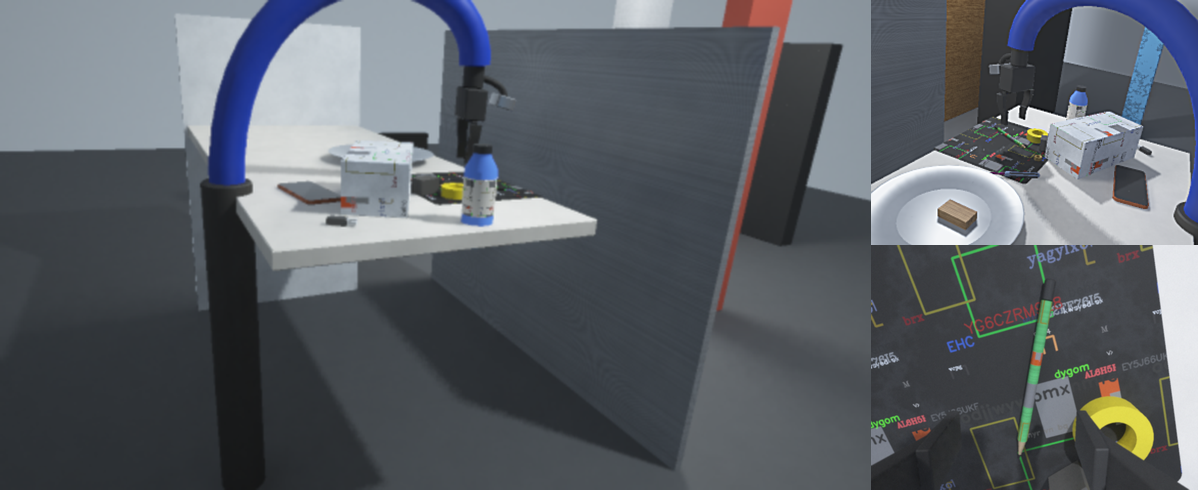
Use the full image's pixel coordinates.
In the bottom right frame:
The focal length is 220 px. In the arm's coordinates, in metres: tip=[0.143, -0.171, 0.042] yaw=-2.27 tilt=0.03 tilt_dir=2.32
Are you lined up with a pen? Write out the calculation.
Pen: pixel (1036, 361)
Where the gripper would land: (1022, 391)
Gap right in the image ~ 0.010 m
Gap up in the image ~ 0.025 m
Image right, in the arm's axes = (cos(yaw), sin(yaw)) = (cos(-2.27), sin(-2.27)) = (-0.644, -0.765)
Image up, in the arm's axes = (-sin(yaw), cos(yaw)) = (0.765, -0.644)
Move = gap right * image right + gap up * image up = 0.010 * (-0.644, -0.765) + 0.025 * (0.765, -0.644) = (0.013, -0.024) m
Target = tip + move = (0.143, -0.171) + (0.013, -0.024) = (0.156, -0.195) m
Distance to move = sqrt(0.013**2 + (-0.024)**2) = 0.027 m
Lined up (within 0.02 m)? 0.027 >= 0.02, so no
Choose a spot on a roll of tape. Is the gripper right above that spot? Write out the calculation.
Roll of tape: pixel (1124, 414)
Where the gripper would land: (1022, 391)
Gap right in the image ~ 0.074 m
Gap up in the image ~ -0.010 m
Image right, in the arm's axes = (cos(yaw), sin(yaw)) = (cos(-2.27), sin(-2.27)) = (-0.644, -0.765)
Image up, in the arm's axes = (-sin(yaw), cos(yaw)) = (0.765, -0.644)
Move = gap right * image right + gap up * image up = 0.074 * (-0.644, -0.765) + (-0.010) * (0.765, -0.644) = (-0.055, -0.050) m
Target = tip + move = (0.143, -0.171) + (-0.055, -0.050) = (0.088, -0.221) m
Distance to move = sqrt((-0.055)**2 + (-0.050)**2) = 0.074 m
Lined up (within 0.02 m)? 0.074 >= 0.02, so no
